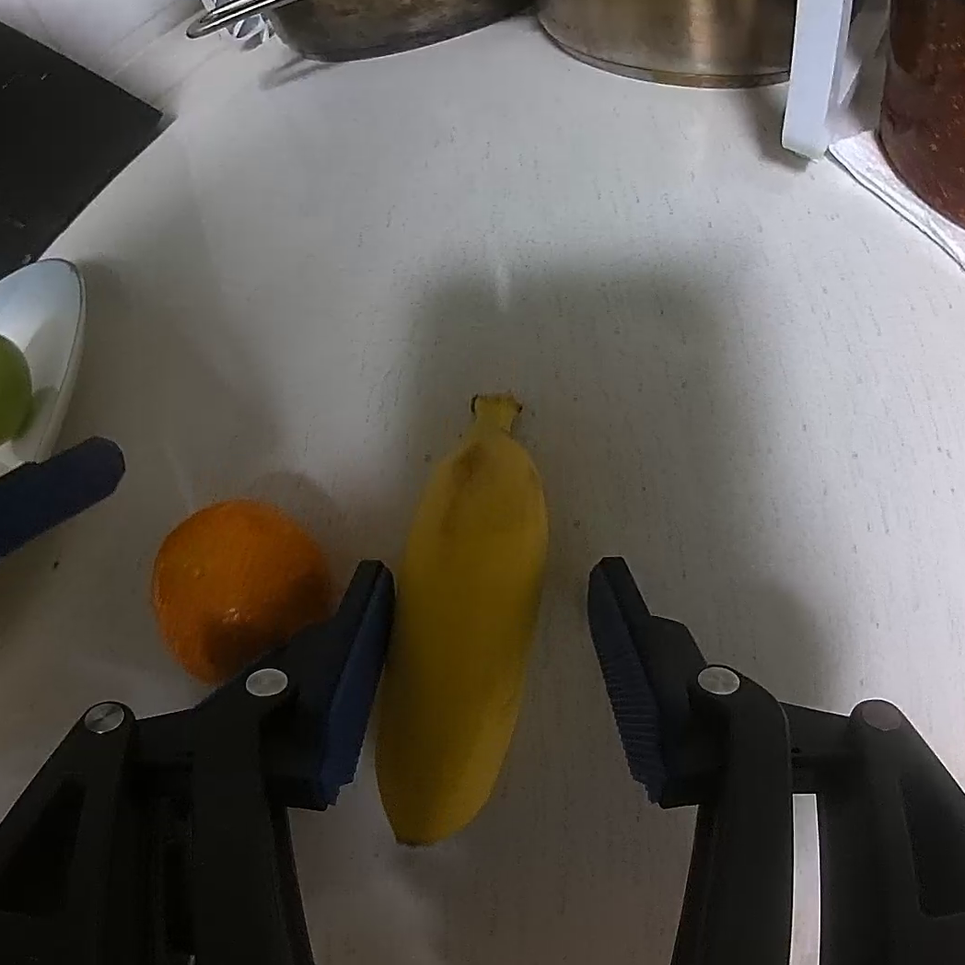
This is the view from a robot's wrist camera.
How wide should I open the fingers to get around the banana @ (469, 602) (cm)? around 2.9 centimeters
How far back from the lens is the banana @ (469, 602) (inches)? around 4.2 inches
